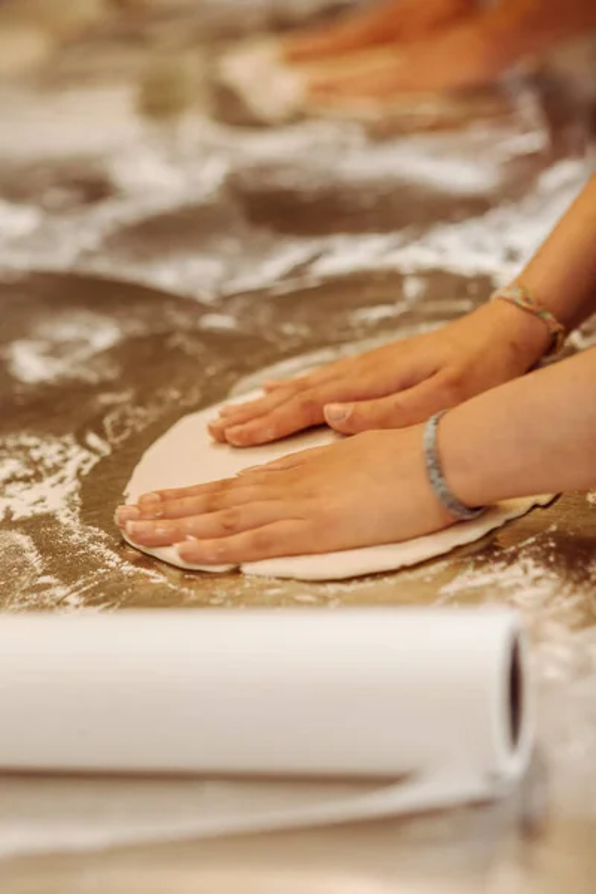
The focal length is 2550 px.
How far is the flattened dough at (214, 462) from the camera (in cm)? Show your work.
Opposite edges: (125, 539), (550, 496)
Actual size ~ 22.1 cm
Size in the image = sqrt((550 - 125)**2 + (539 - 496)**2) = 427 px
Depth = focal length * actual size / size in the image = 2550 * 22.1 / 427 = 132.0 cm
